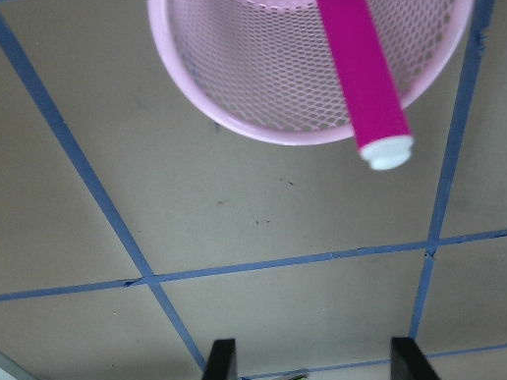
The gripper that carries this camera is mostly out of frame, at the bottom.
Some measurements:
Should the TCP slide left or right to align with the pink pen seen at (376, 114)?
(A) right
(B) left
(A)
